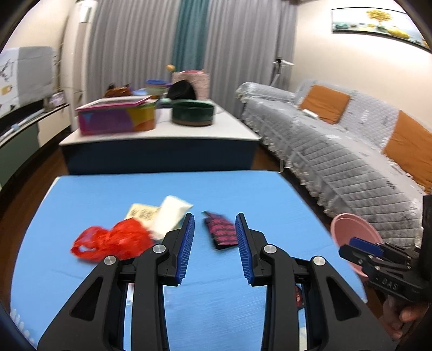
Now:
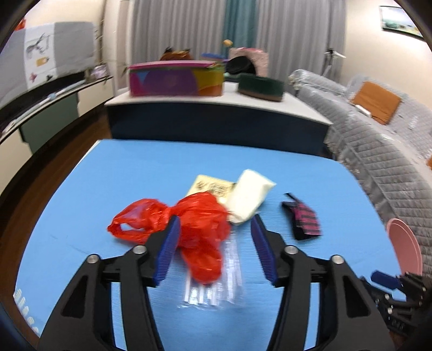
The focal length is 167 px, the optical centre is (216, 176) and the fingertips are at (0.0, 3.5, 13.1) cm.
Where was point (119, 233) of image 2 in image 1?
[79, 254]
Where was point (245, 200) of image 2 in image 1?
[165, 221]
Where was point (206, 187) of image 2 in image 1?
[138, 213]
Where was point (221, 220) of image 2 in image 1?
[142, 239]
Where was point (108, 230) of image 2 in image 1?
[71, 252]
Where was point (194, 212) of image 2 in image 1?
[120, 234]
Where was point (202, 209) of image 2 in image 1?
[125, 231]
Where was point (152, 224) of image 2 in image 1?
[98, 245]
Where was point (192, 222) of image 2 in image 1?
[117, 241]
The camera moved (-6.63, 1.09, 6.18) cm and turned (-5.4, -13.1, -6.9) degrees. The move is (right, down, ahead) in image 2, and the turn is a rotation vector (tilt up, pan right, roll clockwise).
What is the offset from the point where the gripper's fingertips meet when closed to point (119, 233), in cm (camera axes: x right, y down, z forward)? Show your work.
Match in image 1: (79, 254)
Lens distortion: too large to triangulate
Estimated depth ~ 17.2 cm
Right of the camera ~ -12.0 cm
Down from the camera ~ 7.2 cm
Offset = (right, down, depth) - fingertips = (-12.0, 7.2, 17.2) - (0.0, 3.5, 13.1) = (-12.0, 3.7, 4.1) cm
Between the fingers? no
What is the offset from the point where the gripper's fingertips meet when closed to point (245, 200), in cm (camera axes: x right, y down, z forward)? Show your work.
Match in image 1: (165, 221)
Lens distortion: too large to triangulate
Estimated depth ~ 20.9 cm
Right of the camera = (x - centre x) * depth / focal length = (245 - 216) * 20.9 / 167 = 3.6 cm
Down from the camera = (y - centre y) * depth / focal length = (200 - 176) * 20.9 / 167 = 3.0 cm
Offset = (right, down, depth) - fingertips = (3.6, 3.0, 20.9) - (0.0, 3.5, 13.1) = (3.6, -0.5, 7.8) cm
Between the fingers? no
